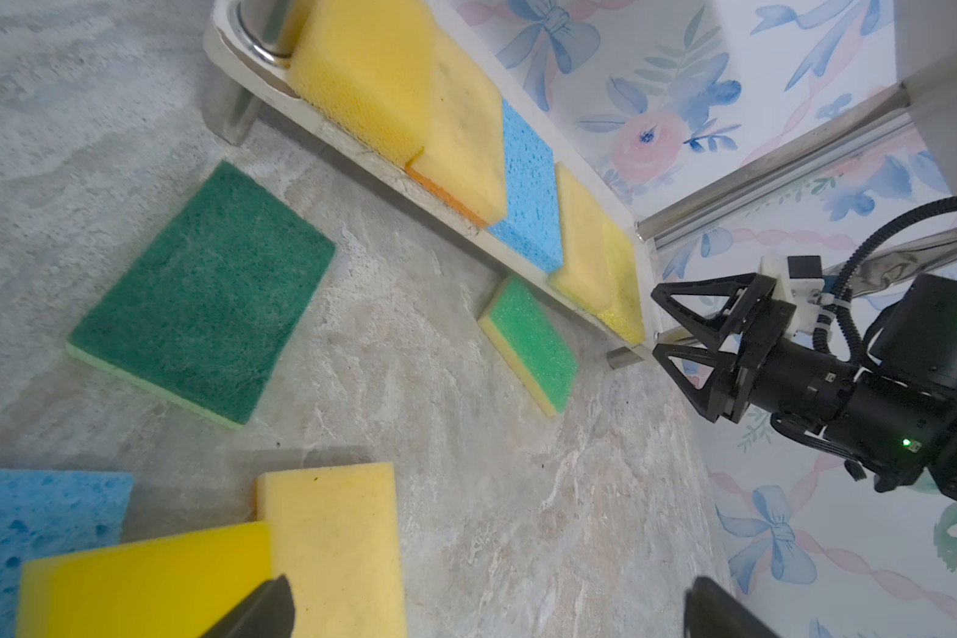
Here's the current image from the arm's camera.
### If the robot picked up the pale yellow sponge at pixel (361, 62) and set it down at the blue sponge at pixel (527, 230), would the object move farther from the camera or closer to the camera?
(A) farther
(B) closer
(A) farther

### From the camera's view, compared with the pale yellow sponge at pixel (361, 62), is the green sponge at pixel (190, 326) right or left?
(A) right
(B) left
(B) left

### The green sponge at pixel (190, 326) is the destination. Which way should the blue sponge at pixel (527, 230) be pushed: left or right?
(A) right
(B) left
(B) left

### For the blue sponge at pixel (527, 230) to reach the green sponge at pixel (190, 326), which depth direction relative to the camera is needed: farther or closer?
(A) farther
(B) closer
(B) closer

